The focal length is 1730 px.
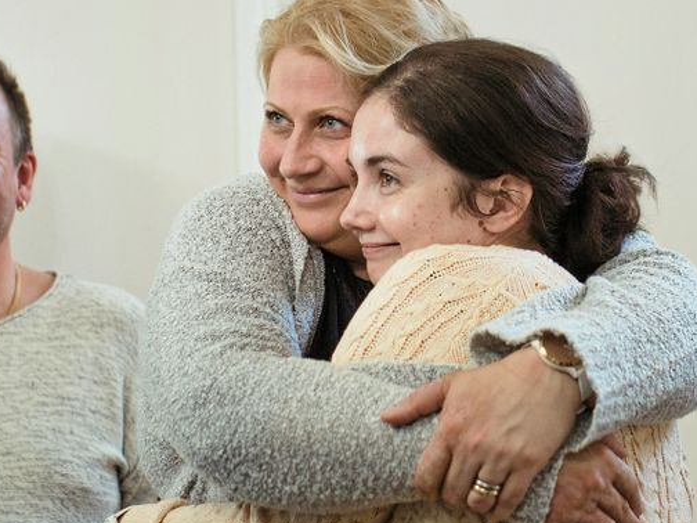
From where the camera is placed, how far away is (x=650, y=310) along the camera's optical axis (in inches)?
59.7

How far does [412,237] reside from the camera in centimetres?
160

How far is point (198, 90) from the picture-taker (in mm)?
2966

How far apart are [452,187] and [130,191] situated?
4.49 feet

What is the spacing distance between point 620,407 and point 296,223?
19.1 inches

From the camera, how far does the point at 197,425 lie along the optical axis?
150 centimetres

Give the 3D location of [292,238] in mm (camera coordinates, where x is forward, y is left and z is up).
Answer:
(1783, 58, 24)

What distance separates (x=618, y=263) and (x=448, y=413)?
32 centimetres

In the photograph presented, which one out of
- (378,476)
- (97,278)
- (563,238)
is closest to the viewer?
(378,476)

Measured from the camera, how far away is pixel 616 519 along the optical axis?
55.5 inches

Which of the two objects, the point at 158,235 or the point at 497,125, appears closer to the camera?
the point at 497,125

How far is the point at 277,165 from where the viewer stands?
1873 mm

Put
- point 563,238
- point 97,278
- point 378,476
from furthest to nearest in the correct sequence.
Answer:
point 97,278, point 563,238, point 378,476

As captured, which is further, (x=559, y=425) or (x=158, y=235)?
(x=158, y=235)

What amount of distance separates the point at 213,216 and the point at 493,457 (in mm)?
492

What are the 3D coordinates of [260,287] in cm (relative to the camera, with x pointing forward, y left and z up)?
(167, 8, -2)

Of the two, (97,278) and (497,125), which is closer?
(497,125)

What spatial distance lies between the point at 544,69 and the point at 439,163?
14 cm

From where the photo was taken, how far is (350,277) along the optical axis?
1.84 meters

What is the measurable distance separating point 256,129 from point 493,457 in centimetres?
161

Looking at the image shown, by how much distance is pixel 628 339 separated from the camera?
4.77 ft

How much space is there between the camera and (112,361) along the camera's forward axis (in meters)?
2.49

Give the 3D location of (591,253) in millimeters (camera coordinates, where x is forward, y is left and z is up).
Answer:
(1691, -238, 8)
